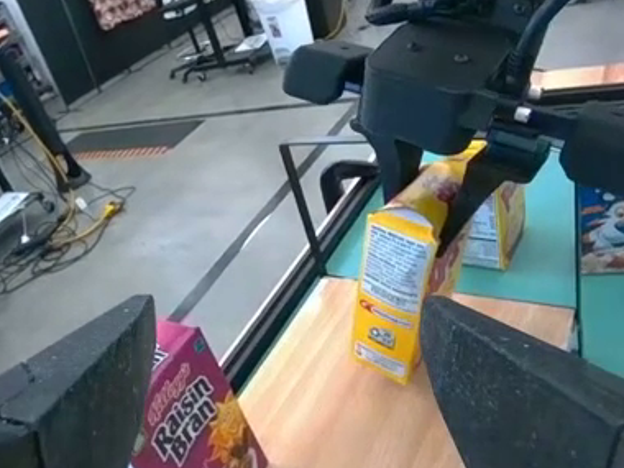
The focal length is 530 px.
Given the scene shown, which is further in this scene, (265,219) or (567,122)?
(265,219)

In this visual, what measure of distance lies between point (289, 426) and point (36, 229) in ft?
9.900

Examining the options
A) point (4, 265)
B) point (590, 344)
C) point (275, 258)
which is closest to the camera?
point (590, 344)

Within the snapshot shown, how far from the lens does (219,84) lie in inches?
172.17

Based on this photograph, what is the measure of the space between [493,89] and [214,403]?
206 mm

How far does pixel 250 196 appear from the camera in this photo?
2.648m

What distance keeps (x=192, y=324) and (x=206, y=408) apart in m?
1.702

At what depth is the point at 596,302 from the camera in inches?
17.44

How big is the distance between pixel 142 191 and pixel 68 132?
2.046 m

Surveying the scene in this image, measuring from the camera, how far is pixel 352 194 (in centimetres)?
65.2

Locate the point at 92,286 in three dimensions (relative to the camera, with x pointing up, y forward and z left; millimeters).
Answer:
(-241, 2322, 1003)

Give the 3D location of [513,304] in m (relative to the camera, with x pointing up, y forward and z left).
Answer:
(-0.050, 0.401, -0.141)

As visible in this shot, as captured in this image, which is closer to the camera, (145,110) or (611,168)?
(611,168)

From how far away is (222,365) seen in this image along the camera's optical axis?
46.6 centimetres

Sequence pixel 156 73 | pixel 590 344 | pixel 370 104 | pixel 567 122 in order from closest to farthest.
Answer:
pixel 370 104 < pixel 567 122 < pixel 590 344 < pixel 156 73

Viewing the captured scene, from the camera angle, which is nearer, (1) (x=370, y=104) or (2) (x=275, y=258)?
(1) (x=370, y=104)

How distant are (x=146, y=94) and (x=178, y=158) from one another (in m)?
1.861

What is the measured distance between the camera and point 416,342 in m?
0.339

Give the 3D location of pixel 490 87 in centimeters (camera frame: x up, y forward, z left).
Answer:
(5.9, 22.4, -7.0)

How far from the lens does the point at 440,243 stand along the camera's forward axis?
0.304 m

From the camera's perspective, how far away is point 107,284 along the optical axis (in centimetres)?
230.1

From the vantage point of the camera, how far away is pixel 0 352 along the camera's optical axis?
207.6cm

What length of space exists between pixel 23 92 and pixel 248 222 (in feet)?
6.064
